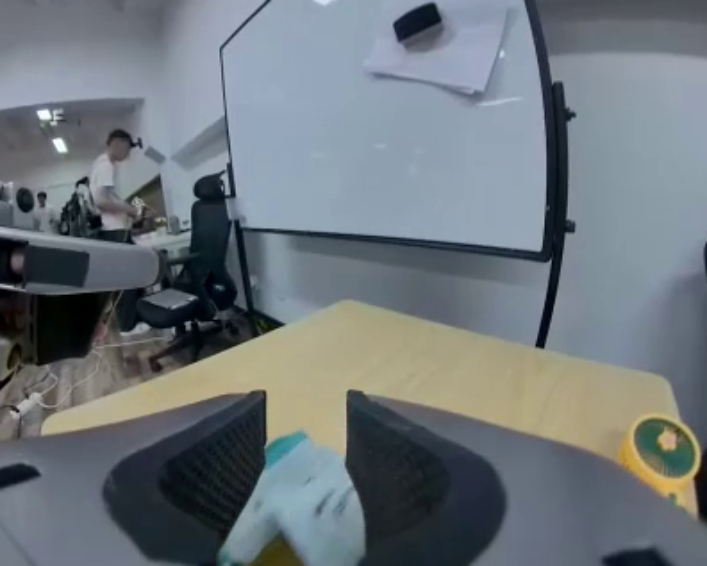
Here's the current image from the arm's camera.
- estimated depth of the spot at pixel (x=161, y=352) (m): 1.42
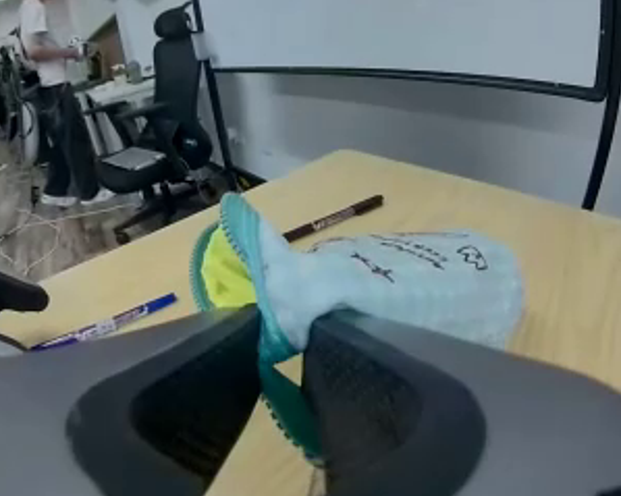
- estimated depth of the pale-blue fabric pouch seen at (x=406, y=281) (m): 0.11
